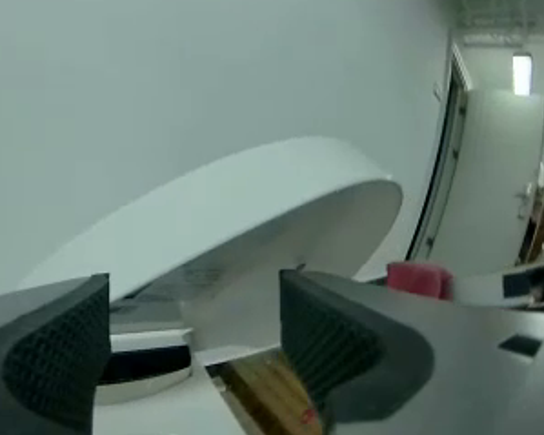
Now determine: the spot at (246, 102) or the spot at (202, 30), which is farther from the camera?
The spot at (246, 102).
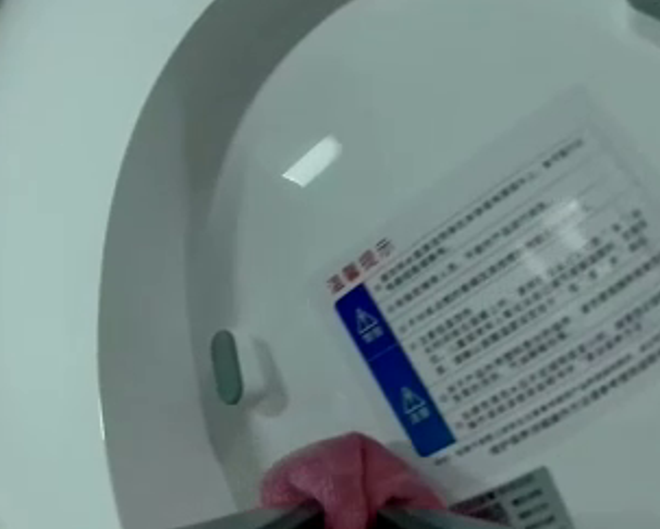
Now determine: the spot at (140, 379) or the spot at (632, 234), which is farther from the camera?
The spot at (140, 379).
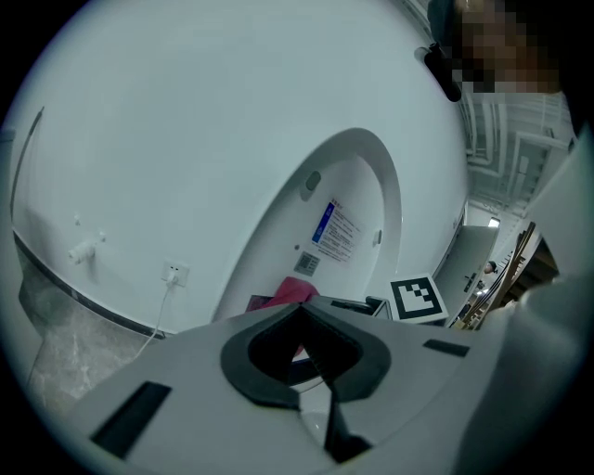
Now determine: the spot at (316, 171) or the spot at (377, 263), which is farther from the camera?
The spot at (377, 263).
